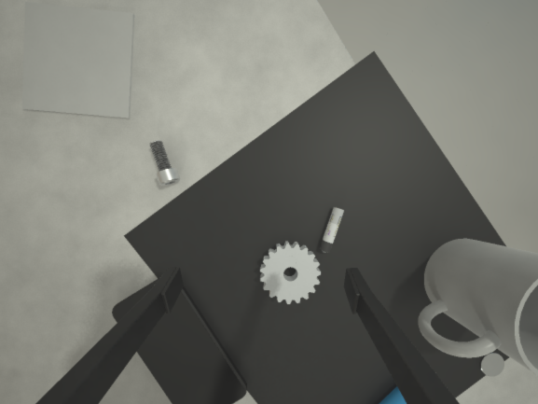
range to the bolt from gripper tips: 15.0 centimeters.
range to the battery from gripper tips: 11.1 centimeters.
range to the coin from gripper tips: 28.6 centimeters.
